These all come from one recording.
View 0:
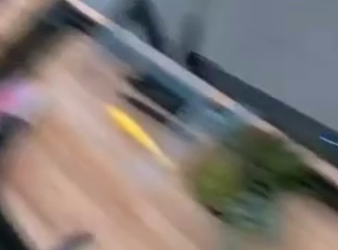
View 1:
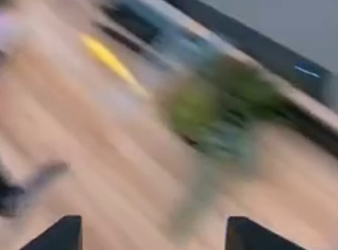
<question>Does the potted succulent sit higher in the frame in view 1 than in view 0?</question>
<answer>yes</answer>
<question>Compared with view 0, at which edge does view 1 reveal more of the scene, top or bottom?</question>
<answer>bottom</answer>
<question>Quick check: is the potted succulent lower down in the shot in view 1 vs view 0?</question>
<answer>no</answer>
